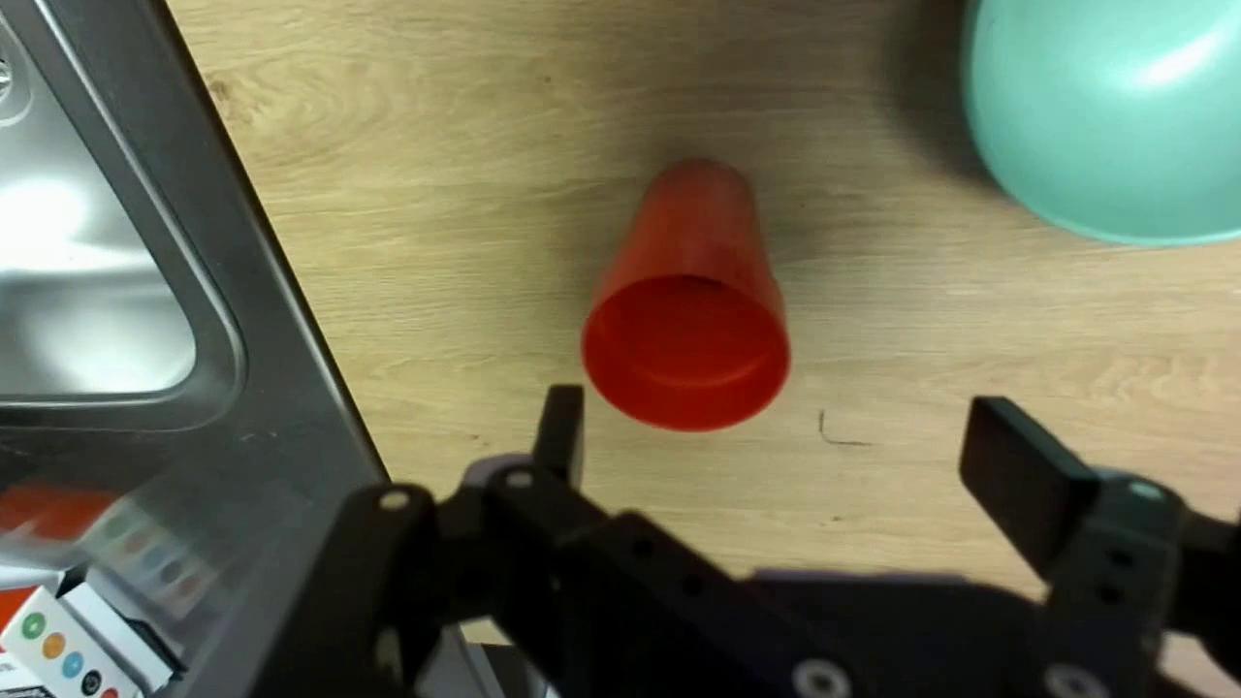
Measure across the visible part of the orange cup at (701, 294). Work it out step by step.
Real size ≈ 6.8 cm
Opposite edges: (590, 313), (775, 282)
Apparent size = √((775 - 590)² + (313 - 282)²) = 188 px
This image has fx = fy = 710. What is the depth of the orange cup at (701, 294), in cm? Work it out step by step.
Depth = focal length × real size / apparent size = 710 × 6.8 / 188 = 25.7 cm
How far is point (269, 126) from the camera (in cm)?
33.7
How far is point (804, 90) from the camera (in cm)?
29.3
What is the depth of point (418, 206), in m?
0.353
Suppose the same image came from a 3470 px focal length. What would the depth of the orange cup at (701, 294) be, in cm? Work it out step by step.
Depth = focal length × real size / apparent size = 3470 × 6.8 / 188 = 125.5 cm
